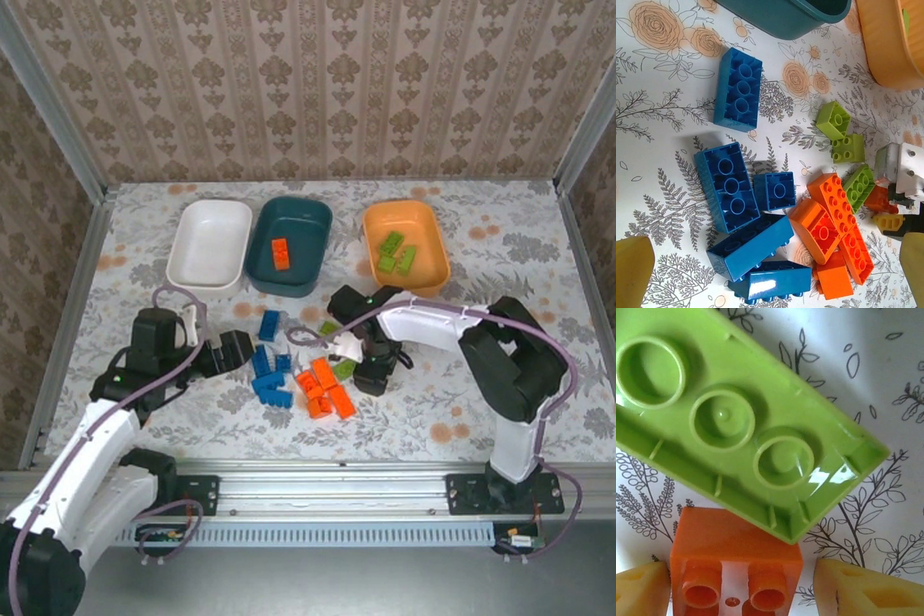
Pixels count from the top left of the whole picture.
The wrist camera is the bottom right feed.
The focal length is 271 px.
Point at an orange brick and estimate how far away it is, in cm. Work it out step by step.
Pixel: (736, 574)
Endpoints: (671, 571), (801, 571)
Apparent span = 801 − 671 = 130 px
Actual span ≈ 3.3 cm
Distance = focal length × actual span ÷ apparent span = 271 × 3.3 ÷ 130 = 6.9 cm
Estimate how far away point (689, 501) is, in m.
0.08
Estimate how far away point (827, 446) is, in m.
0.06
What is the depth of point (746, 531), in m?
0.07
